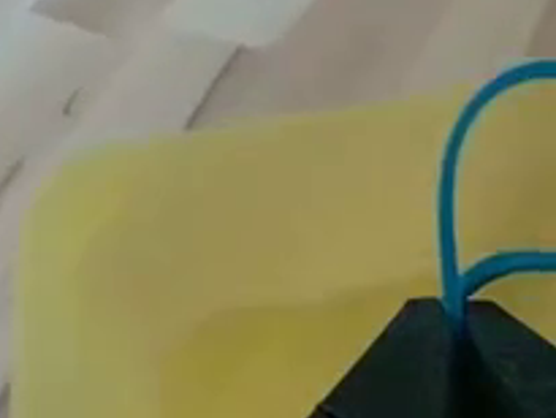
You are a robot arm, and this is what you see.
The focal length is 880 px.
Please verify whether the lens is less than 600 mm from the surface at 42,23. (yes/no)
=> yes
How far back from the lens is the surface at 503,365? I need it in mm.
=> approx. 84 mm
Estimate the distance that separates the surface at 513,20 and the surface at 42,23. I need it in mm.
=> approx. 159 mm
